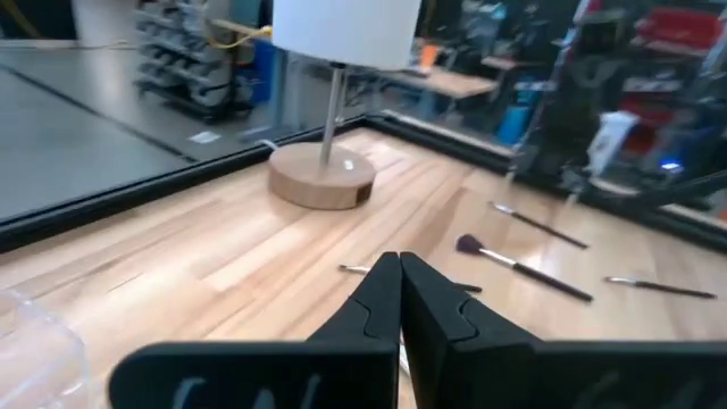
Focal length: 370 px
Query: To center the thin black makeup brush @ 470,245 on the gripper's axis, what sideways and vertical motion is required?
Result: Right by 110 mm / down by 132 mm
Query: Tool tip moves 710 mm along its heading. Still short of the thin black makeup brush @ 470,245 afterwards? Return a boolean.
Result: False
